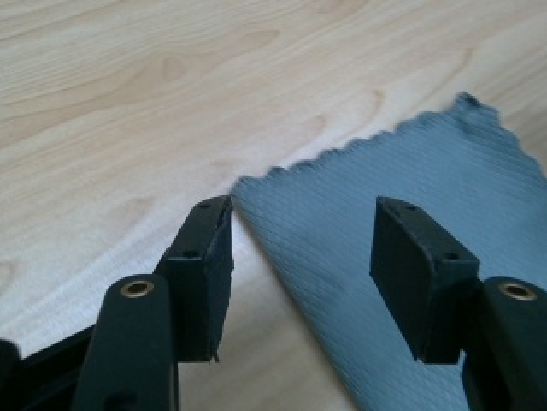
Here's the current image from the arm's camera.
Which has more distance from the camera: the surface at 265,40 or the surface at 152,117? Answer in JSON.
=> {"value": "surface at 265,40"}
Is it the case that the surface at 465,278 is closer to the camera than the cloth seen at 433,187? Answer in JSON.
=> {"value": true}
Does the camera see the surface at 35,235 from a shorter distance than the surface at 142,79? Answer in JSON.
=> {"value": true}
